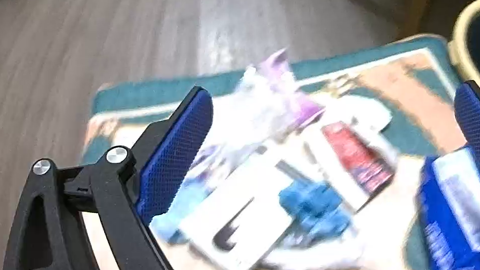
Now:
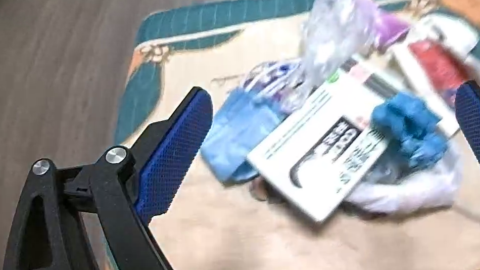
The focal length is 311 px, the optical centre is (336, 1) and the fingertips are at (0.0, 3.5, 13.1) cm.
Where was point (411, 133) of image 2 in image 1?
[309, 213]
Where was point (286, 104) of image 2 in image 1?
[210, 182]
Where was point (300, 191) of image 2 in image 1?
[223, 254]
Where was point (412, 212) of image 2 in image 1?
out of view
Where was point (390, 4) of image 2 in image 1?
[310, 85]
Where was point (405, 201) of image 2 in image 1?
[313, 265]
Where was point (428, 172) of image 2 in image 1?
[333, 241]
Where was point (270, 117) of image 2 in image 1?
[196, 194]
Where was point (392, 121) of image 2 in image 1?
[290, 203]
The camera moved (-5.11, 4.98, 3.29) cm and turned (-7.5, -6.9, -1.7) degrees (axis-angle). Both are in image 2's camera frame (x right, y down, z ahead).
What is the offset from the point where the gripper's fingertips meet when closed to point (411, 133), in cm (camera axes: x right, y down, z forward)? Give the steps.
In image 1: (309, 213)
Lens distortion: too large to triangulate
Depth ≈ 19.4 cm
Right of the camera ≈ 5.1 cm
Down from the camera ≈ 9.0 cm
Offset = (right, down, depth) − fingertips = (5.1, 9.0, 19.4) − (0.0, 3.5, 13.1) = (5.1, 5.5, 6.3) cm
If I closed now, would that point be between the fingertips? no
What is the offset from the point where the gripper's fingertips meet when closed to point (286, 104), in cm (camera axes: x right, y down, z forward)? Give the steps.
In image 1: (210, 182)
Lens distortion: too large to triangulate
Depth ≈ 22.2 cm
Right of the camera ≈ -3.7 cm
Down from the camera ≈ 7.7 cm
Offset = (right, down, depth) − fingertips = (-3.7, 7.7, 22.2) − (0.0, 3.5, 13.1) = (-3.7, 4.2, 9.1) cm
If I closed now, would that point be between the fingertips? no
